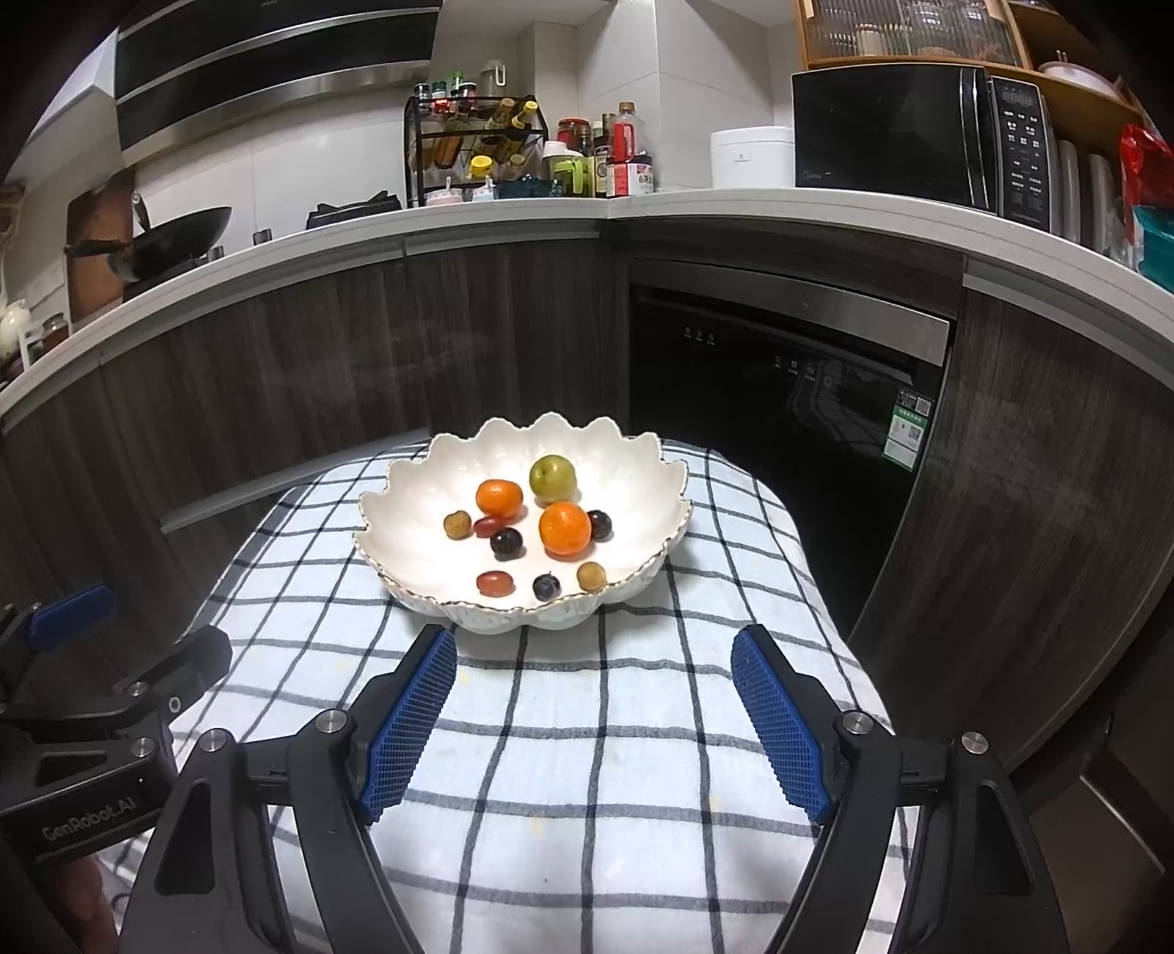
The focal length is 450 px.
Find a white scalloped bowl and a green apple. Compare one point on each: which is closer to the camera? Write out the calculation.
White scalloped bowl: at (430, 571), depth ≈ 37.2 cm
Green apple: at (552, 475), depth ≈ 43.2 cm
Compare the depths: 37.2 < 43.2
Closer to the camera: white scalloped bowl
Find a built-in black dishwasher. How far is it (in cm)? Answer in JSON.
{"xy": [813, 385], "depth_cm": 51.1}
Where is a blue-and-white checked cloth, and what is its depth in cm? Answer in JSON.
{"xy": [593, 800], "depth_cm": 21.4}
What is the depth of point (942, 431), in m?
0.365
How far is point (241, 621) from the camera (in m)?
0.313
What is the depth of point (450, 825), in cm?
19.7
